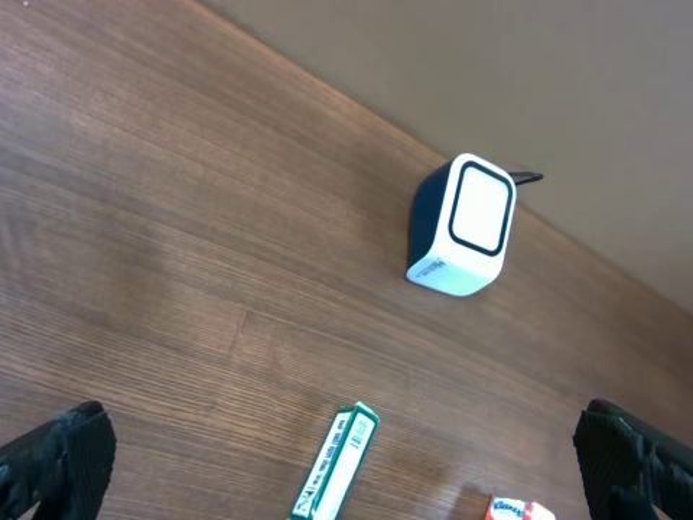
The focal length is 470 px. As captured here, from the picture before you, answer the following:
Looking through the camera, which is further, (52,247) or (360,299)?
(360,299)

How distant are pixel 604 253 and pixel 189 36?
0.621 meters

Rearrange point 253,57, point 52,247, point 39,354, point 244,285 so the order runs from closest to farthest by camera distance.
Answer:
point 39,354
point 52,247
point 244,285
point 253,57

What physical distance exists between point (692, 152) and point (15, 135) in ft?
2.140

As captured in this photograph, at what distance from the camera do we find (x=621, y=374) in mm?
622

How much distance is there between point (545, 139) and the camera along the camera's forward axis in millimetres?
538

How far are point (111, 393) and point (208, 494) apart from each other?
9.7 centimetres

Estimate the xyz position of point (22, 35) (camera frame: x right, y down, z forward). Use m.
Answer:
(-0.257, -0.178, 0.368)

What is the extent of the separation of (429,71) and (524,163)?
0.574 ft

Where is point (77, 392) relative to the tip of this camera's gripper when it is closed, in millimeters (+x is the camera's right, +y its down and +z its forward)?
(-176, 53, 211)

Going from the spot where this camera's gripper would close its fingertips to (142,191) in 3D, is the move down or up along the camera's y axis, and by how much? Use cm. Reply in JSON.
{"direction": "up", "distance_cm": 8.9}

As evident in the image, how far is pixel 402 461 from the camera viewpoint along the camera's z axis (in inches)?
16.14

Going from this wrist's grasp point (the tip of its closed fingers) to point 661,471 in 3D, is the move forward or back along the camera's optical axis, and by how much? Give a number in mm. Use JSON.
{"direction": "back", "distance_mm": 25}

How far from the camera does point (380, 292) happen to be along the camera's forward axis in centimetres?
46.2

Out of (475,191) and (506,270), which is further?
(506,270)

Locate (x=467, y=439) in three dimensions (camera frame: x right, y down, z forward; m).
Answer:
(0.117, 0.175, 0.454)

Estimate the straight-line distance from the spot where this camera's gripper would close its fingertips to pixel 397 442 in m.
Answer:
0.348

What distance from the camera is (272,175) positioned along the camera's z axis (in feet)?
1.454

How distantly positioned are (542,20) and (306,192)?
269 mm

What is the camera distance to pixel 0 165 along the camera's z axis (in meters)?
0.329

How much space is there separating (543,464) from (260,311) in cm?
34.8

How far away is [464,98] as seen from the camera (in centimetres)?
51.3

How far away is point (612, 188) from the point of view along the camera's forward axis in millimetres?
582

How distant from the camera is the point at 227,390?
0.355 m

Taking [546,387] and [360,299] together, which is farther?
[546,387]

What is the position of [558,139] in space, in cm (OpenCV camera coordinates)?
(24.3, -13.8, 53.4)

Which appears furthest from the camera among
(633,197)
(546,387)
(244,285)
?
(633,197)
